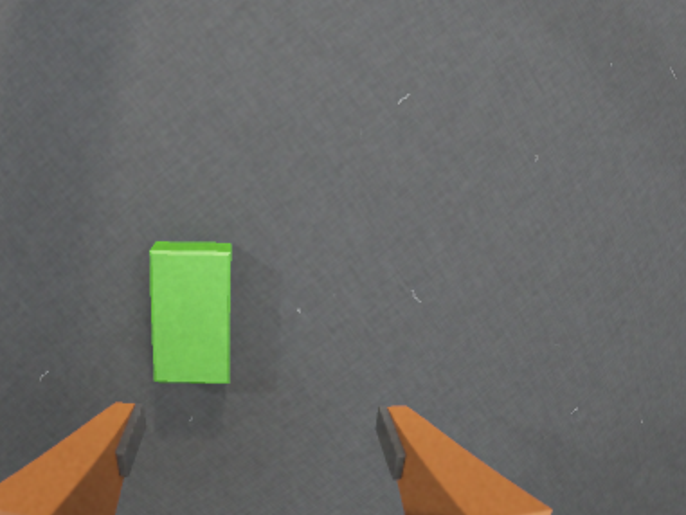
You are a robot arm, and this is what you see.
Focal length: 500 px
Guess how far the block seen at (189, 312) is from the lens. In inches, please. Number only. 7.0
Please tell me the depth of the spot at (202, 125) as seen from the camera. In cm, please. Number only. 18.1
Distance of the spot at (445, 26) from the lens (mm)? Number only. 193
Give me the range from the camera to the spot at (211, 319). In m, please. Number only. 0.179
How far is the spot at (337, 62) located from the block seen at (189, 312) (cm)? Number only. 11.2
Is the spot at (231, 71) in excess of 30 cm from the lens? no
